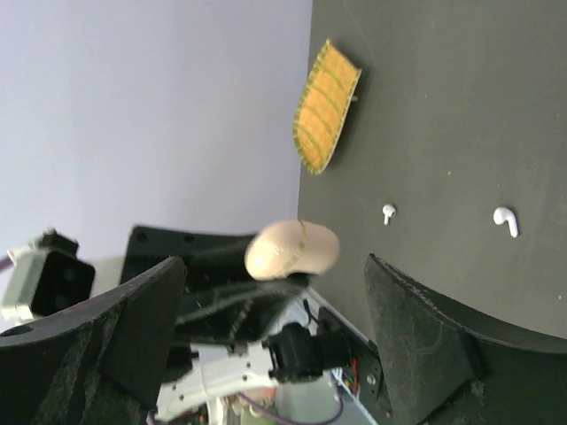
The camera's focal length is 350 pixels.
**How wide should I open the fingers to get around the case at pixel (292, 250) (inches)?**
Somewhere near 1.1 in.

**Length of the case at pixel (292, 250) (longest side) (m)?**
My estimate is 0.052 m.

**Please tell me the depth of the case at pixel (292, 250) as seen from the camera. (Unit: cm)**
I'd estimate 17.7 cm.

